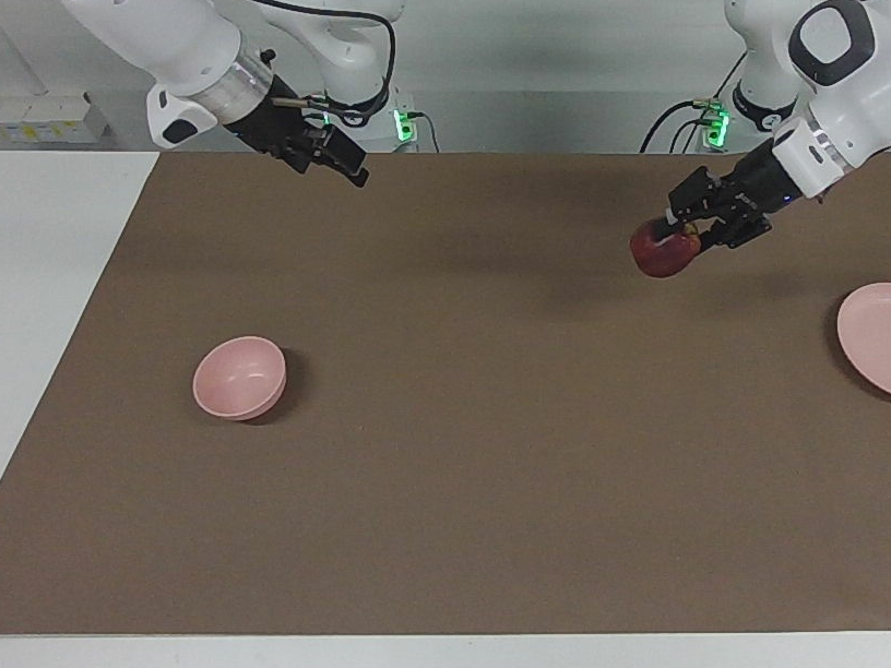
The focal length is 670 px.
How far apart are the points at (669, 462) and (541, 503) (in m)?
0.182
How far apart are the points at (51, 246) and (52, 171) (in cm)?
18.3
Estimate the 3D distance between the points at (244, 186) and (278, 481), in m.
0.559
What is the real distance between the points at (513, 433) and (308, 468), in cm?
27.5
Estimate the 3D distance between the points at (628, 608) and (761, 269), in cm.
56.4
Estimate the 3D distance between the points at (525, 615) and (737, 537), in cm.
27.8
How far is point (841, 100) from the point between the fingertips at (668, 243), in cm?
25.6
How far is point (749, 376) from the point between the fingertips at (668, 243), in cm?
27.1
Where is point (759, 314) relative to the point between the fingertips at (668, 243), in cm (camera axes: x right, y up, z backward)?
17.7, -10.1, -20.2
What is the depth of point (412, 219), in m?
1.144
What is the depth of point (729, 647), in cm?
77.2
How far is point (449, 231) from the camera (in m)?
1.131
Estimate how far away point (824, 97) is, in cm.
69.8
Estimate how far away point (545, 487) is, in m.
0.877
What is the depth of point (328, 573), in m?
0.810
